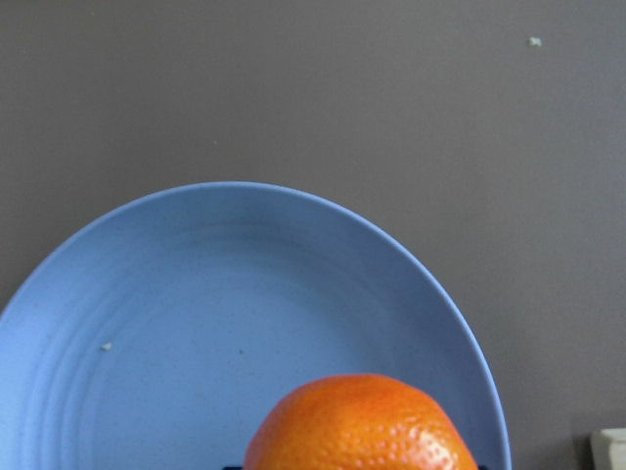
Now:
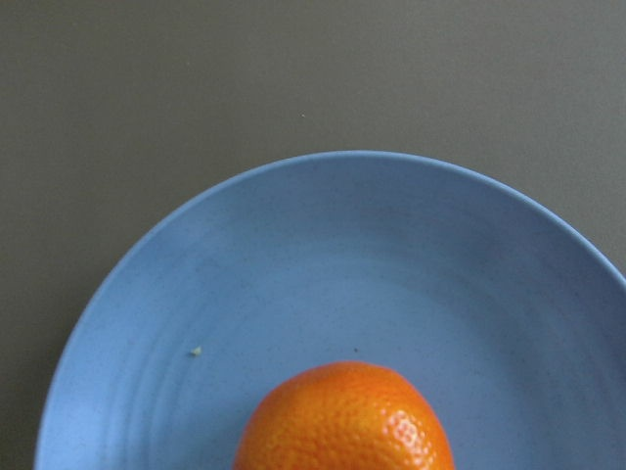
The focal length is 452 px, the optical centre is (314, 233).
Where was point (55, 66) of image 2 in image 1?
[7, 89]
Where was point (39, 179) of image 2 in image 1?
out of view
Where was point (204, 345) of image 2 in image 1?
[114, 341]
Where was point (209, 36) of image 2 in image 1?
[140, 67]
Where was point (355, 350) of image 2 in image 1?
[241, 351]
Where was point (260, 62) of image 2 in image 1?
[182, 92]
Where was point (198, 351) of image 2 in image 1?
[108, 346]
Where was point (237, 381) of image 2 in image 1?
[140, 374]
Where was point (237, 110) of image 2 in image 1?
[159, 135]
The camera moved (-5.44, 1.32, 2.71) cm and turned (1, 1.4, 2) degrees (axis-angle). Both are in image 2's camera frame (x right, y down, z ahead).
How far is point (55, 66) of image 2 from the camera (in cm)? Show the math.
In image 1: (7, 89)
Lens distortion: small
With the camera's turn undone = (7, 89) rotated by (-1, -1.4, -2) degrees = (-13, 106)
Shift in x = -13 - 55 = -68 px
Pixels from centre = -13 - 314 = -327 px
Depth = (focal length · move right - pixels from centre · move ahead) / shift = (452 · (-5.44) - (-327) · 2.71) / (-68) = (-2458.88 - (-886.17)) / (-68) = -1572.71 / (-68) = 23.1 cm
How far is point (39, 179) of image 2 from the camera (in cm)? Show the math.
In image 1: out of view, so can't triangulate
Estimated depth ≈ 21.8 cm
